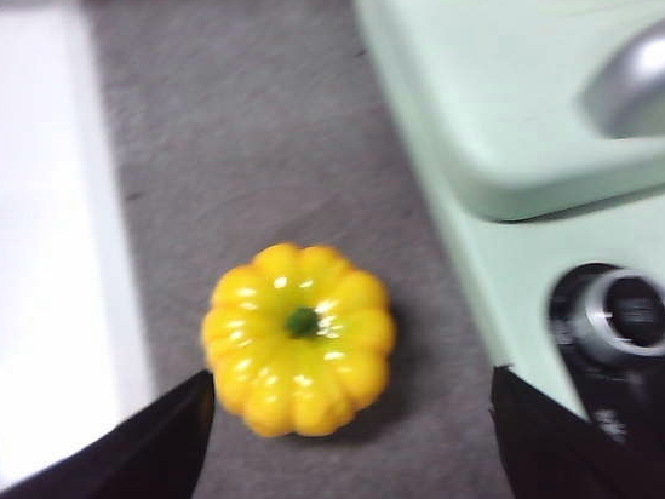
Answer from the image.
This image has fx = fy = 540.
Query: Give me the range from the camera to the counter at pixel (x=269, y=113). I need it in cm.
Result: Maybe 31.4 cm.
Query: Depth check: is point (x=127, y=105) in front of point (x=607, y=66) from the camera's point of view? (yes/no)
Result: no
Query: Where along the depth axis is point (x=552, y=221), counting from the camera, in cm?
Result: Maybe 22.7 cm.
Query: Which is further off, point (x=521, y=35) or point (x=204, y=93)?
Result: Probably point (x=204, y=93).
Query: How far is point (x=215, y=310) from where the picture was taken, in cm?
Result: Roughly 22.1 cm from the viewpoint.
Query: Based on this photo, what's the distance between point (x=204, y=93) and the counter at pixel (x=269, y=113), in cm?
Result: Best guess: 4.0 cm.
Query: Depth to point (x=66, y=439), please. I need it in cm.
Result: About 24.6 cm.
